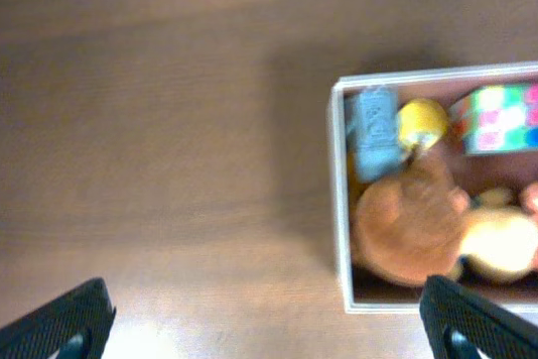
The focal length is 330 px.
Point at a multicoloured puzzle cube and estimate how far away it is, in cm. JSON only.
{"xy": [501, 116], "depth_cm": 29.2}
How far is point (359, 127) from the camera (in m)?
0.30
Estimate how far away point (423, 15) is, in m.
0.36
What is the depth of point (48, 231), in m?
0.41
